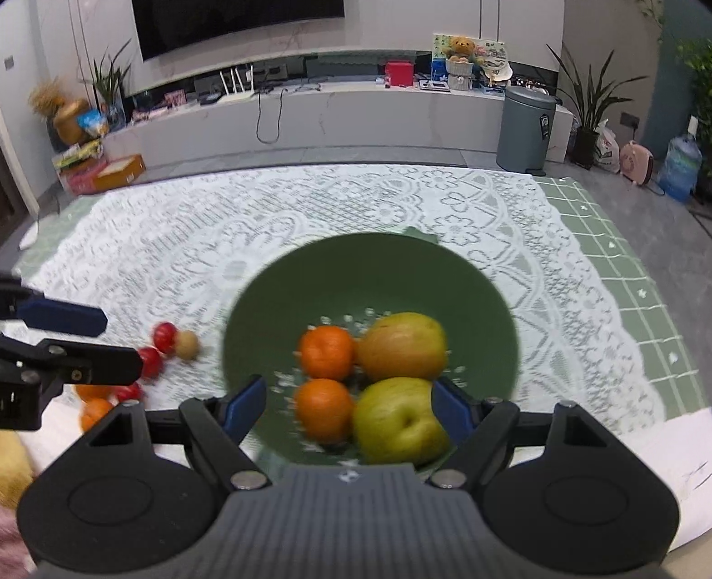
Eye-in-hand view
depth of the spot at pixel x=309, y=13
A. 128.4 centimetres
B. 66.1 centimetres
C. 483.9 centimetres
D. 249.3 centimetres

A

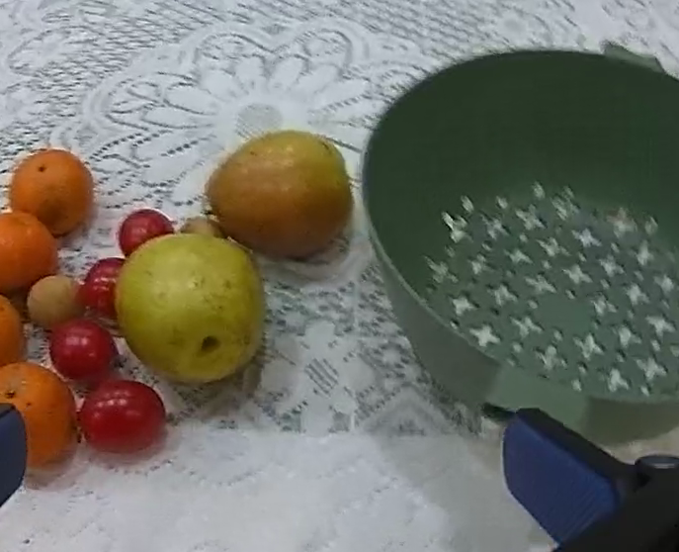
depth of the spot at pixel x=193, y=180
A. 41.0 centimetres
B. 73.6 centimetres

A

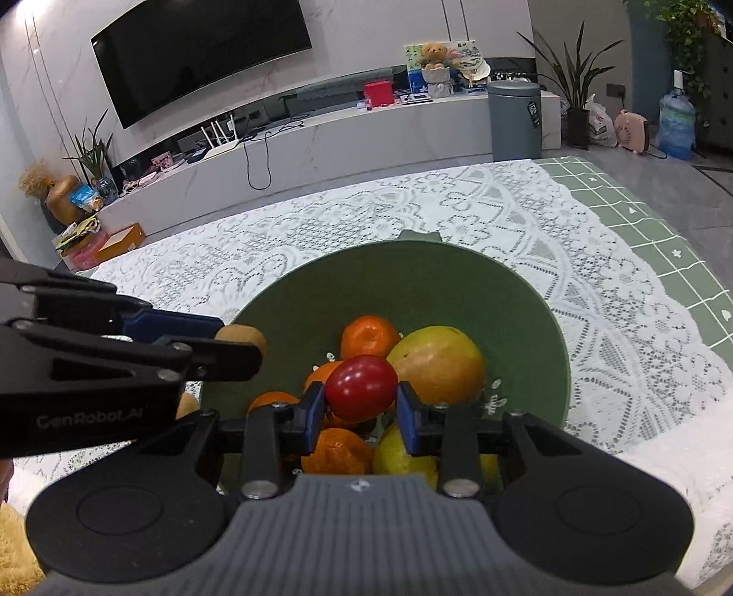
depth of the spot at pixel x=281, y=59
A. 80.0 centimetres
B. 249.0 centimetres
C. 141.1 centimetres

C

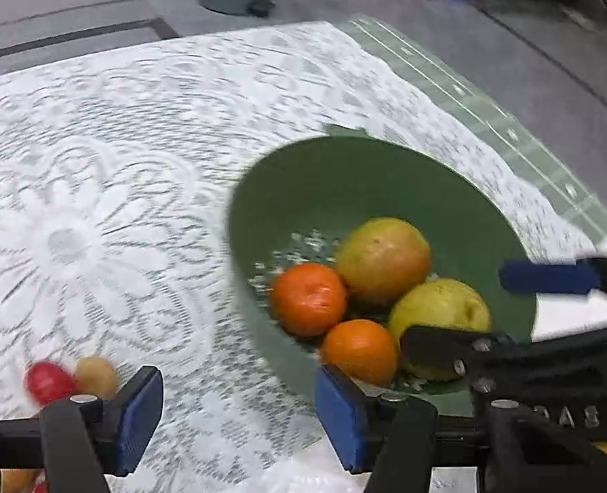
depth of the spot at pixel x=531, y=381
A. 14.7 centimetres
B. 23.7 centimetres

A

